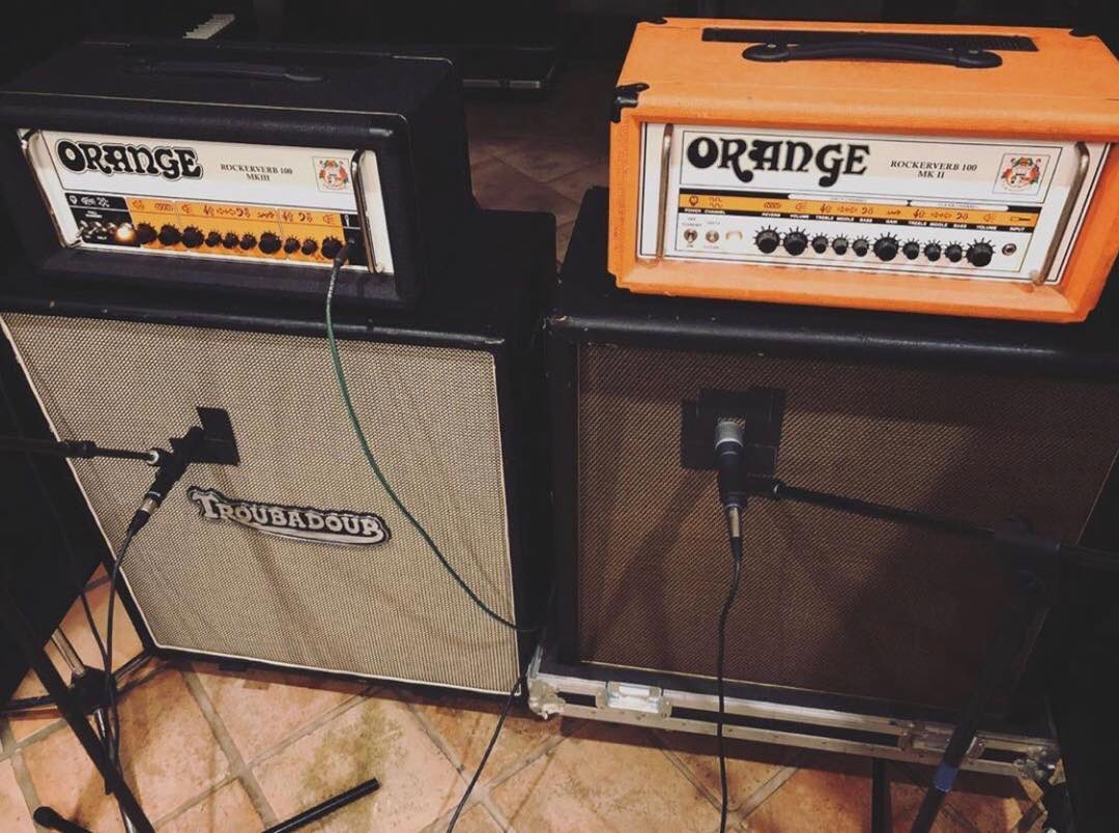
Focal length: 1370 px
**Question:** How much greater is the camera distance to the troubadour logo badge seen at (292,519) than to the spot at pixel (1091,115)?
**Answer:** Around 0.42 m

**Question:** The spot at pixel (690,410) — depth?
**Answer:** Around 1.59 m

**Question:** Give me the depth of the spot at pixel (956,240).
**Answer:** Around 1.47 m

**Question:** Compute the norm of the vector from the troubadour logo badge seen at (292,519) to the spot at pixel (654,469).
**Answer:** Around 0.48 m

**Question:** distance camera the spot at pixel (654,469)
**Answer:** Around 1.65 m

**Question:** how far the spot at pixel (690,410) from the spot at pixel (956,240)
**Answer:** Around 0.35 m

